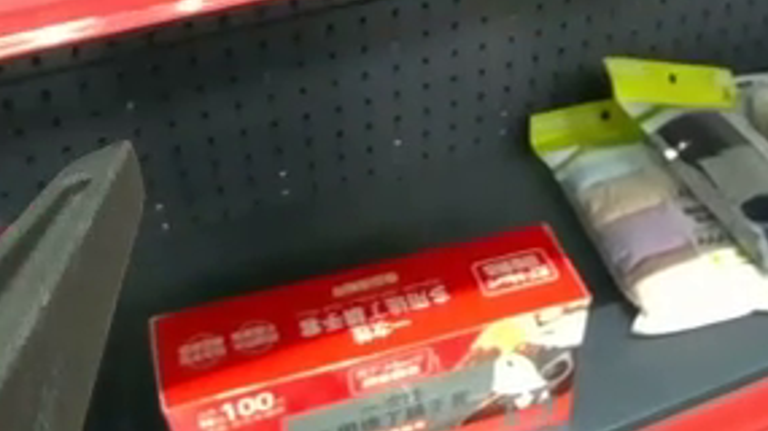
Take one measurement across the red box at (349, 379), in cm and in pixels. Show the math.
True span ≈ 23.5 cm
Endpoints: (170, 424), (583, 321)
Span in pixels = sqrt((583 - 170)^2 + (424 - 321)^2) = 426 px
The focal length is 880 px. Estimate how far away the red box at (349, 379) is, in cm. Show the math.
Distance = focal length * true span / span in pixels = 880 * 23.5 / 426 = 48.5 cm
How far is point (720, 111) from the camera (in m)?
0.730
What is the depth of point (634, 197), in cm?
68.8
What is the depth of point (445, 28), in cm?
69.3
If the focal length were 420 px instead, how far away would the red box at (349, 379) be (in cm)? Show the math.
Distance = focal length * true span / span in pixels = 420 * 23.5 / 426 = 23.2 cm
